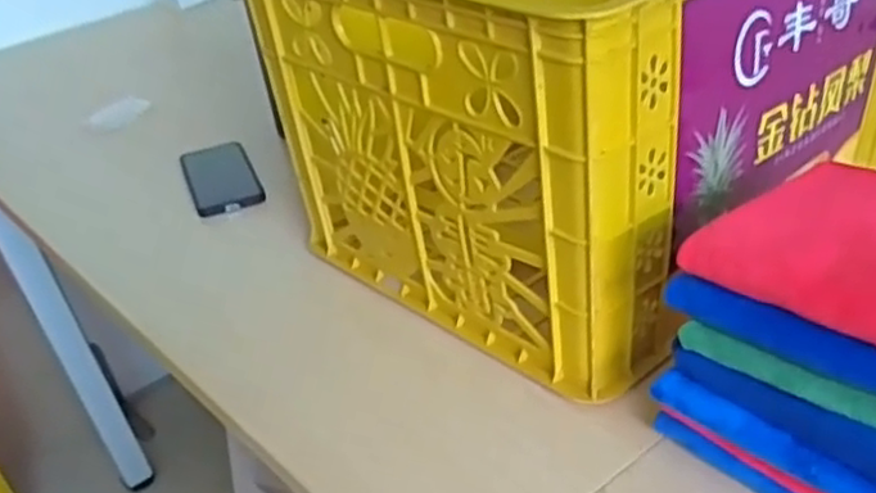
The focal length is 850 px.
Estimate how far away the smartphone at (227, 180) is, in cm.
97.7
